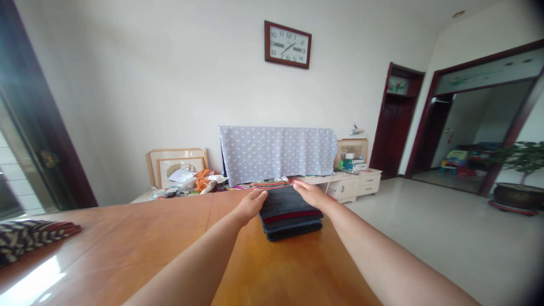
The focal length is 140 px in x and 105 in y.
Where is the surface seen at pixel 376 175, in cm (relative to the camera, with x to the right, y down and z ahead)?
(146.3, 34.6, 192.0)

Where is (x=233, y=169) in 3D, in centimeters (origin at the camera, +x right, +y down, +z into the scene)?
(-38.6, 15.6, 129.5)

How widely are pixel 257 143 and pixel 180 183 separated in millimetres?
852

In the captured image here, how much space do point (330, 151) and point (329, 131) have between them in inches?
12.64

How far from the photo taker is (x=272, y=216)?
0.39 m

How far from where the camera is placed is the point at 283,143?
1.43 m

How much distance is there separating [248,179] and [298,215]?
105.6 cm

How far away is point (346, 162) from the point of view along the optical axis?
200.2 cm

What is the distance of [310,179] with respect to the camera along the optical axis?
5.281 feet

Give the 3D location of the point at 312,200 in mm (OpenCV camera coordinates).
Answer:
(106, 159, 370)

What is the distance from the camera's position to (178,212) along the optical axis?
22.39 inches

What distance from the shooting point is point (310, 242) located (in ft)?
1.33

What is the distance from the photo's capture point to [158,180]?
1386 mm

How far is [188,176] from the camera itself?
1304 millimetres

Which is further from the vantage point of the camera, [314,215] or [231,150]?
[231,150]

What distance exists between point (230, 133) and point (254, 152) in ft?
1.09

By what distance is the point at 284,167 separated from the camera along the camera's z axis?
4.984 ft

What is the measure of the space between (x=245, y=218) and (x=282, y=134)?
1.19m

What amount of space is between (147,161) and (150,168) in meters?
0.10

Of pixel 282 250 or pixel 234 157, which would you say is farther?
pixel 234 157

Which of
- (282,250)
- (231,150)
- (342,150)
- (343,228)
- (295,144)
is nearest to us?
(343,228)

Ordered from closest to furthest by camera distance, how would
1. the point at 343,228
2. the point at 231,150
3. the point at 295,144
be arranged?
1. the point at 343,228
2. the point at 231,150
3. the point at 295,144
